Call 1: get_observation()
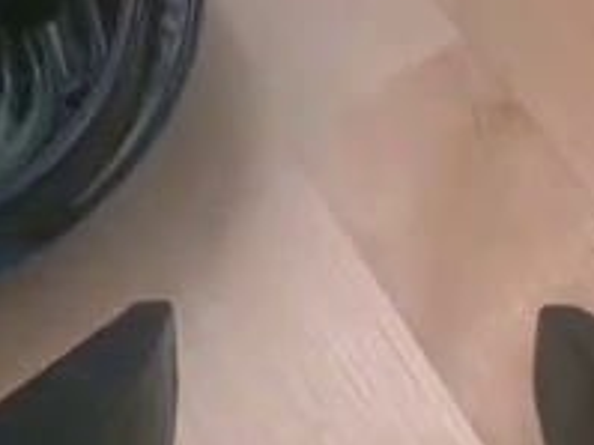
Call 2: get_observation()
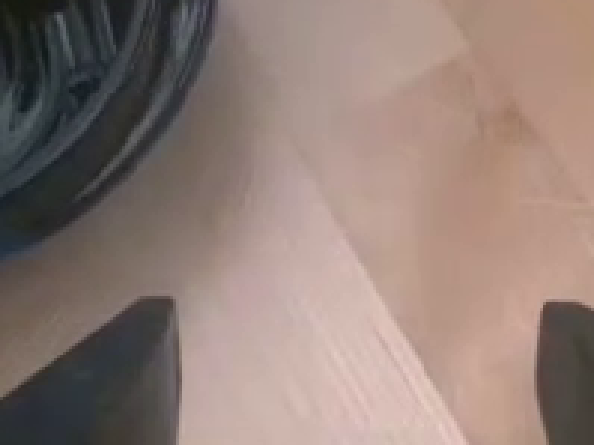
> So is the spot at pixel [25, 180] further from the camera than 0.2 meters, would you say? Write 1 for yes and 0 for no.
0
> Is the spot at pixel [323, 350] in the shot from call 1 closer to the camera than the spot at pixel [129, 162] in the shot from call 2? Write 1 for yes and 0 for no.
0
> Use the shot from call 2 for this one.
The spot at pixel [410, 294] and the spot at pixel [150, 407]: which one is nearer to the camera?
The spot at pixel [150, 407].
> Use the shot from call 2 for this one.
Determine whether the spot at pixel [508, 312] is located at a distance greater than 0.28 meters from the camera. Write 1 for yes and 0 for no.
0
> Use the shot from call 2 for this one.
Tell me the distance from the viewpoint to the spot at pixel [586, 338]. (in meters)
0.093 meters.
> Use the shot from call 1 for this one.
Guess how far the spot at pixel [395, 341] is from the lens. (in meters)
0.200 meters.
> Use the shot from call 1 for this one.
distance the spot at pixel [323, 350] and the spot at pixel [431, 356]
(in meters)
0.022 meters.
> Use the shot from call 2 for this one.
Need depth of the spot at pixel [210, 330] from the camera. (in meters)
0.204 meters.
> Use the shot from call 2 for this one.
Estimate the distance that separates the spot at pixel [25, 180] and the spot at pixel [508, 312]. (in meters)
0.100 meters.
